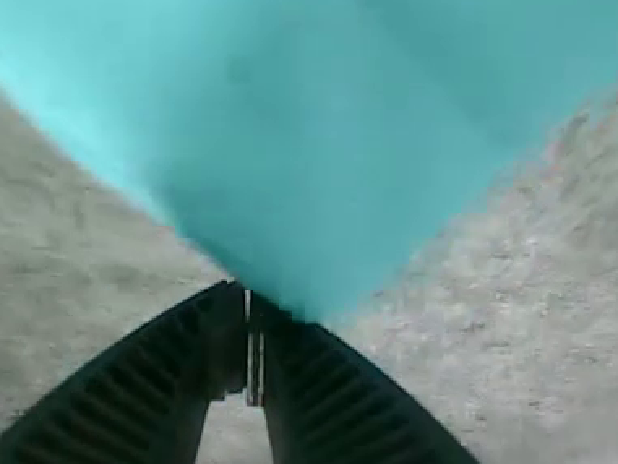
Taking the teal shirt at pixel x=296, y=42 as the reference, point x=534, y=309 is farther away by 6.2 cm.
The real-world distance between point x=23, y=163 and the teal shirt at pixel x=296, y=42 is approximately 5.7 cm.
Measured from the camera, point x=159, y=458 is 9.1 cm away.
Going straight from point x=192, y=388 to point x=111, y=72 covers 5.6 cm.
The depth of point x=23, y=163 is 13.8 cm.
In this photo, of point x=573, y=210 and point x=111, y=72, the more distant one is point x=573, y=210.
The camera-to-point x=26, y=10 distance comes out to 11.5 cm.
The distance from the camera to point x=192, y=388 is 11.0 cm.
